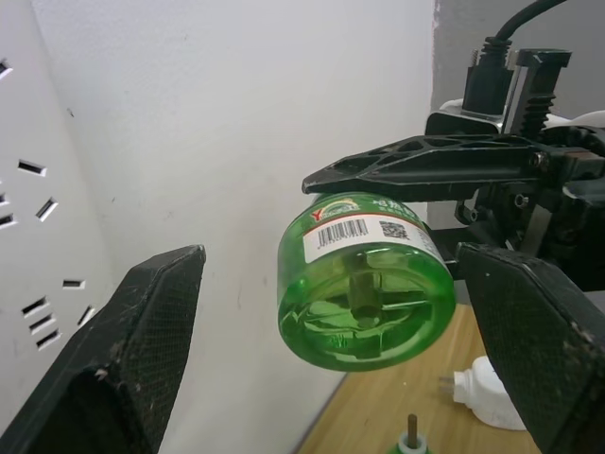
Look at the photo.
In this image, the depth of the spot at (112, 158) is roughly 16.9 cm.
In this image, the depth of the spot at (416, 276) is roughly 10.1 cm.
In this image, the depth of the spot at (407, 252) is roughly 9.7 cm.
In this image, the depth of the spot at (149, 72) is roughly 18.5 cm.
